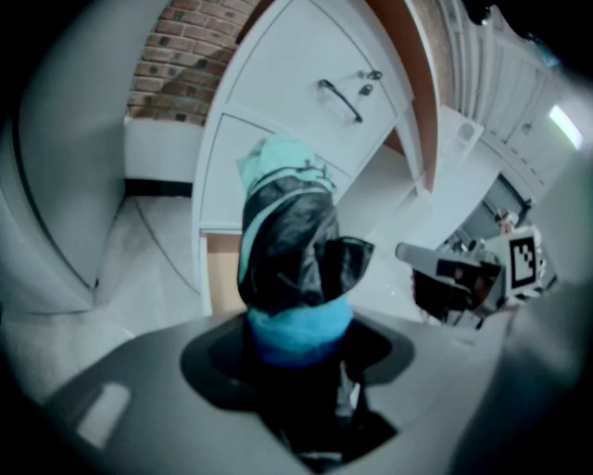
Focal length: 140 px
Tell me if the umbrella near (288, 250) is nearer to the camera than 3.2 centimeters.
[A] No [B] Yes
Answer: [A]
